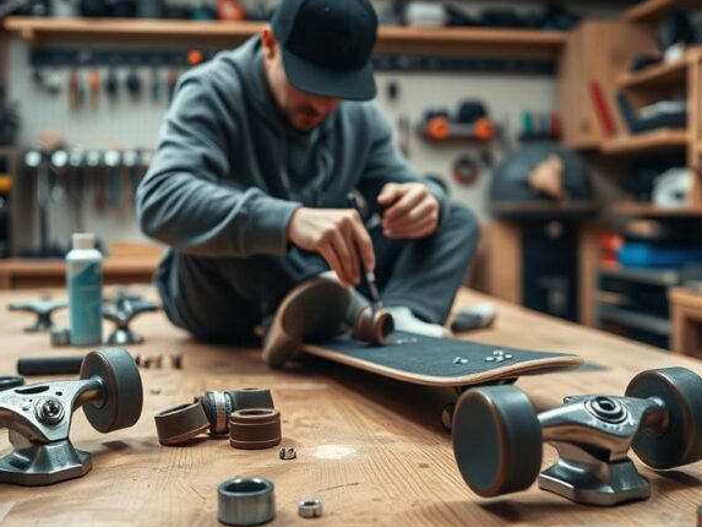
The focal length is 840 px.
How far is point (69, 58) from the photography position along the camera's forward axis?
4.67 meters

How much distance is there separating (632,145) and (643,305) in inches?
33.6

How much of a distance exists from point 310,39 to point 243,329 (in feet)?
2.40

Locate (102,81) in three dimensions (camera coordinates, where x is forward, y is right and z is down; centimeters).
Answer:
(467, -137, -101)

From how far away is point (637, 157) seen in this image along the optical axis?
189 inches

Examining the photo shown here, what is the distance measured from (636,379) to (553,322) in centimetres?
141

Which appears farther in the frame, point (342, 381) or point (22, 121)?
point (22, 121)

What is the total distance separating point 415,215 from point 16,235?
3.12 metres

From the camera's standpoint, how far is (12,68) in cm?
465

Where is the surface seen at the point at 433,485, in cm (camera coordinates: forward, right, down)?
(93, 9, 25)

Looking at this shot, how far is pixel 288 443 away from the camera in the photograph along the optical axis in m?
1.12

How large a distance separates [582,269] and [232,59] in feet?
10.3

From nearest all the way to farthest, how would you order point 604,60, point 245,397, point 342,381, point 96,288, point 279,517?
point 279,517 → point 245,397 → point 342,381 → point 96,288 → point 604,60

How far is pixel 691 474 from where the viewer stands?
0.94 metres

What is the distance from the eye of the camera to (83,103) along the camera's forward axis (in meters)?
4.68

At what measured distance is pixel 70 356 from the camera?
1.62m

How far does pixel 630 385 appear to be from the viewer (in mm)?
963

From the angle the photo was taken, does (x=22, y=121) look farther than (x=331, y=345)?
Yes

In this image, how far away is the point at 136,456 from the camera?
107cm

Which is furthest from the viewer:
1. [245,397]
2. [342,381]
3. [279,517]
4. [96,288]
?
[96,288]

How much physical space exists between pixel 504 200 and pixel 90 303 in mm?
2921

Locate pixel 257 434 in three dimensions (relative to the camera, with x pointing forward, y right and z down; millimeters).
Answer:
(1086, -119, 220)
